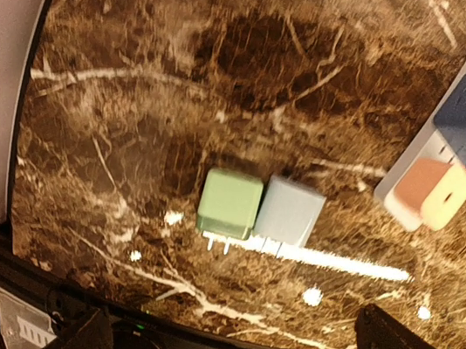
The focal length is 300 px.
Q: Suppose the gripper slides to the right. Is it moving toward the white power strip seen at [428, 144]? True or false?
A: true
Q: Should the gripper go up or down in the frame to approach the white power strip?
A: up
